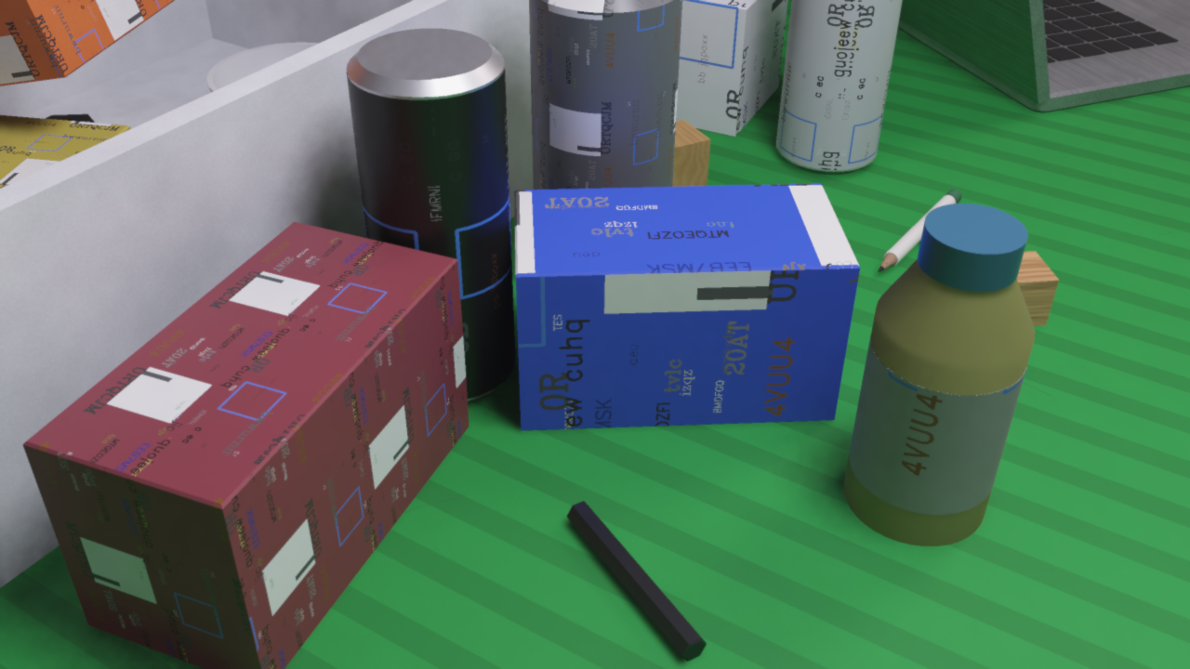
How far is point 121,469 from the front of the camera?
1.015 feet

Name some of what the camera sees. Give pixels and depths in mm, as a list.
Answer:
- pen [914,234]: 547 mm
- box [680,306]: 410 mm

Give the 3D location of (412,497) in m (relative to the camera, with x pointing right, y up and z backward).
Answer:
(-0.064, -0.057, -0.407)

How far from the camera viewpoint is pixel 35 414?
0.364 meters

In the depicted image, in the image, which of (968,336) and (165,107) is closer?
(968,336)

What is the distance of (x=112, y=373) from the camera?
34.3 centimetres

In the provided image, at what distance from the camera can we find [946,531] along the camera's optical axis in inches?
15.34

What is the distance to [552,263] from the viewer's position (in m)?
0.405

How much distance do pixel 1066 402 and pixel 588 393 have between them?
18.9cm

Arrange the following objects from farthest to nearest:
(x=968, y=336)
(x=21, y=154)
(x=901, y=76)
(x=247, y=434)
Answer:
(x=901, y=76) → (x=21, y=154) → (x=968, y=336) → (x=247, y=434)

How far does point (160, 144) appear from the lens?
37.2 centimetres

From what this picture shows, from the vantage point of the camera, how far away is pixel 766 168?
0.614m

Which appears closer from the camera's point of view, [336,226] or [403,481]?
[403,481]

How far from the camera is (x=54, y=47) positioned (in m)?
0.427

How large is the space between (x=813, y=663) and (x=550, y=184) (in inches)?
8.77

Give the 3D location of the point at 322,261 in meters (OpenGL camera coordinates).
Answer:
(-0.092, 0.025, -0.394)

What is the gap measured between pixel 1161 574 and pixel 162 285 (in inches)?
13.60

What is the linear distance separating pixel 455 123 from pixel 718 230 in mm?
105
